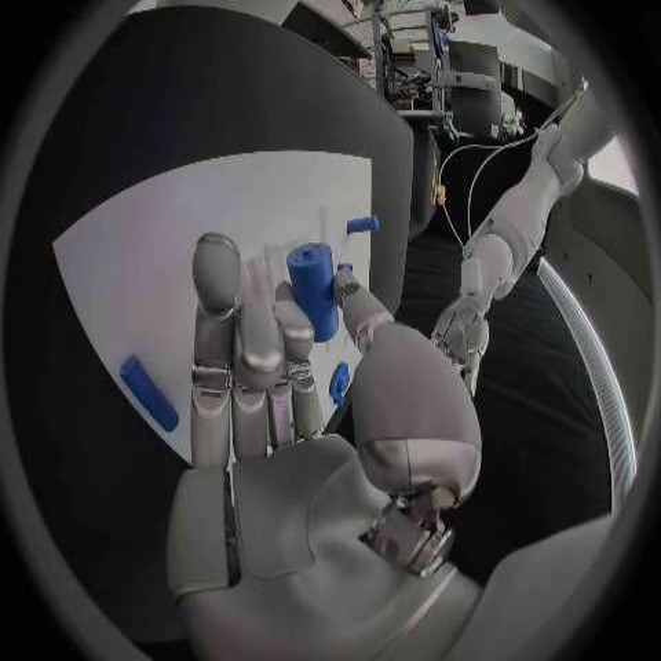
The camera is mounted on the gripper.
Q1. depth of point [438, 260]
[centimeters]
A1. 185.5 cm.

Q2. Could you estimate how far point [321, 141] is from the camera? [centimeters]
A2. 17.7 cm.

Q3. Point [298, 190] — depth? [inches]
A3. 6.5 in.

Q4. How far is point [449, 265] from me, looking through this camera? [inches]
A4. 70.0 in.

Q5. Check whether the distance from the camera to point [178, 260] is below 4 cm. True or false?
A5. False.

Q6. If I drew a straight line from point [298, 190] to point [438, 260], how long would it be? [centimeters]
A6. 221.7 cm.

